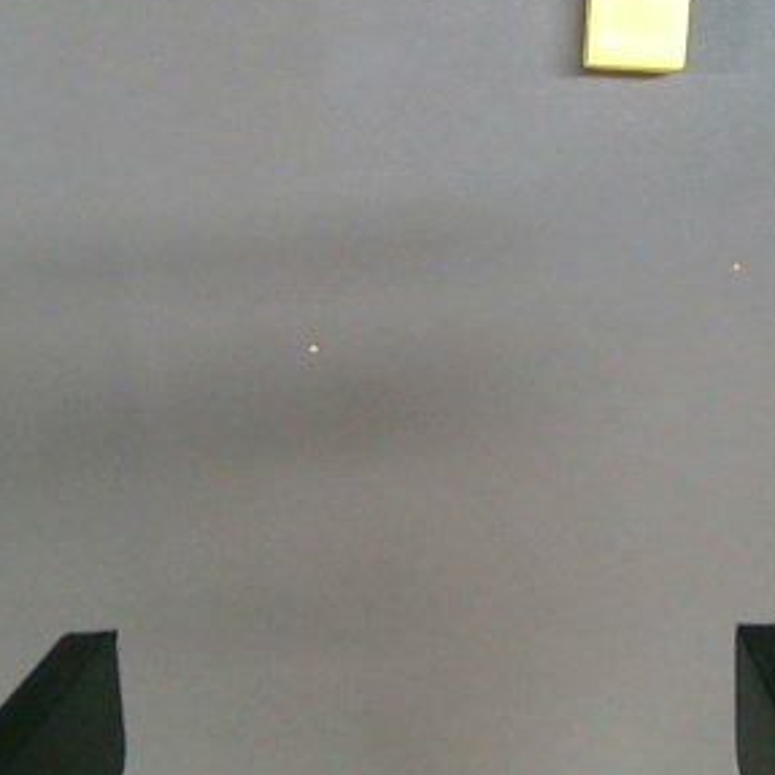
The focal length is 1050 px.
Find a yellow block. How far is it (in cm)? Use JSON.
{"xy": [638, 6], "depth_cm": 53.0}
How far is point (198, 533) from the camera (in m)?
0.628
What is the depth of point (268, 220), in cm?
59.7
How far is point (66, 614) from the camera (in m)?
0.640
